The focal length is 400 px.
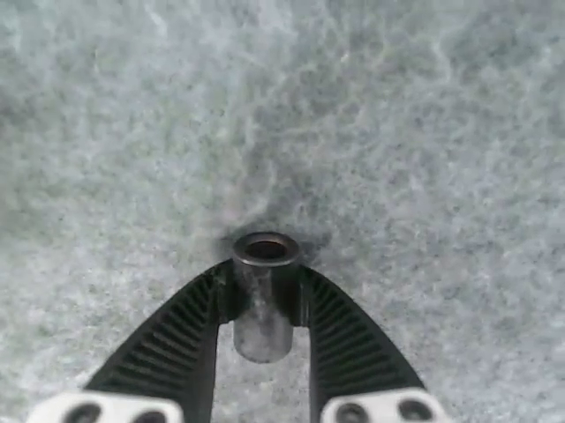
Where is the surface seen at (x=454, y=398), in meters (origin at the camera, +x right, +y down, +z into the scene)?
(0.059, 0.068, 0.144)

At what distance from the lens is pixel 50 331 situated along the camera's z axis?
13.8cm

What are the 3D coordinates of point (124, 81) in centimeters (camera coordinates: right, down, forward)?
(-4.6, -3.6, 10.9)

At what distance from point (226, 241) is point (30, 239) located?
0.205ft

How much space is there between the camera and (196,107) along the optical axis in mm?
111

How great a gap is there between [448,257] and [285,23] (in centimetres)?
8.4

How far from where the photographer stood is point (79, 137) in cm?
11.5

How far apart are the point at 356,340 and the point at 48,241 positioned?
10.0 cm

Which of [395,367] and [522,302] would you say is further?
[522,302]

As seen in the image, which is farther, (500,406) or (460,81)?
(500,406)

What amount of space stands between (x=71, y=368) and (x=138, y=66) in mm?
109

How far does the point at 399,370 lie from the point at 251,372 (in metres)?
0.072

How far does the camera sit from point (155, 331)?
9.3 centimetres

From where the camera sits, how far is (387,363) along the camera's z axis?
8.7 centimetres

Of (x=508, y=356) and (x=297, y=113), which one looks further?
(x=508, y=356)

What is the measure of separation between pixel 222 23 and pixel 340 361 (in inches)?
3.49

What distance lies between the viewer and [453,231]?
12.2cm

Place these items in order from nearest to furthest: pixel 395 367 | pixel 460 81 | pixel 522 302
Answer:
pixel 395 367 → pixel 460 81 → pixel 522 302

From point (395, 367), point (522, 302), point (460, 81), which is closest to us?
point (395, 367)

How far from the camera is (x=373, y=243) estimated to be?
0.407 feet

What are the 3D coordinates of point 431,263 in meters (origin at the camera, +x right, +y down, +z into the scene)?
(0.044, 0.016, 0.126)

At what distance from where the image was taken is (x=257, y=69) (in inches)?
4.22

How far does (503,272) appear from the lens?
0.127 metres
